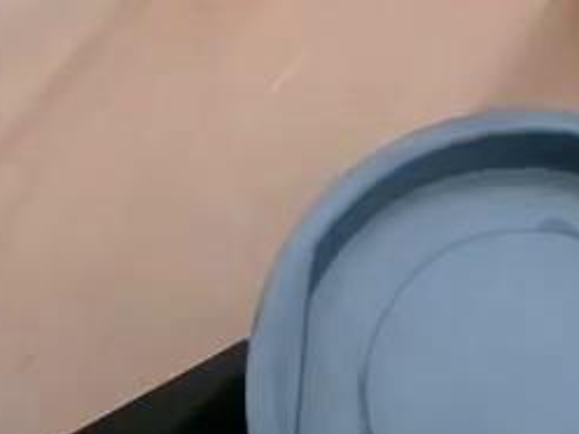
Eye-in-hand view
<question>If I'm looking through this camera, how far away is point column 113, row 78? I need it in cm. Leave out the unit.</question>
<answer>14.4</answer>
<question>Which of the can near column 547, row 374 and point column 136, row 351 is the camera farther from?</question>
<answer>point column 136, row 351</answer>
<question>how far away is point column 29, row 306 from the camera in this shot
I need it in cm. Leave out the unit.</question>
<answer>12.5</answer>
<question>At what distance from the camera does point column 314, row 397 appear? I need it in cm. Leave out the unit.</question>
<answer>8.1</answer>
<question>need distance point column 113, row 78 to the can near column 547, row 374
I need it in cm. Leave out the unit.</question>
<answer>9.7</answer>
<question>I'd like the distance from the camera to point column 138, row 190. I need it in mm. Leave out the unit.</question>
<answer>133</answer>
